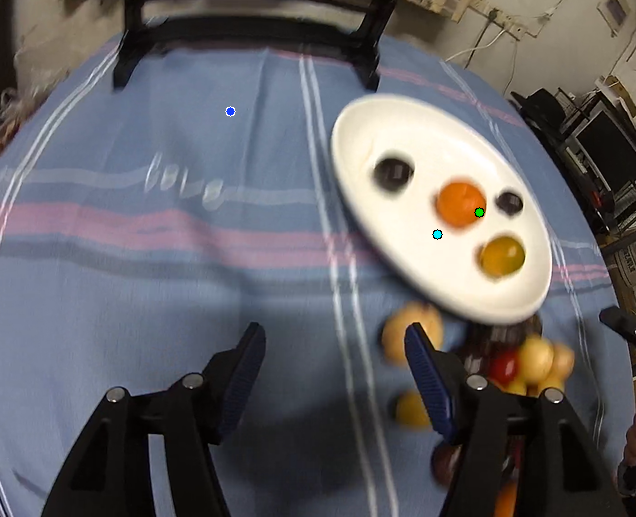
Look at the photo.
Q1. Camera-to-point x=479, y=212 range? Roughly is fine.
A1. ~8 inches

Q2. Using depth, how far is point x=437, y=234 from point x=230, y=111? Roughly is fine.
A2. ~9 inches

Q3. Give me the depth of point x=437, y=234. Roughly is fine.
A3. ~9 inches

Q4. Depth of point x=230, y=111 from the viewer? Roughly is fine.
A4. ~9 inches

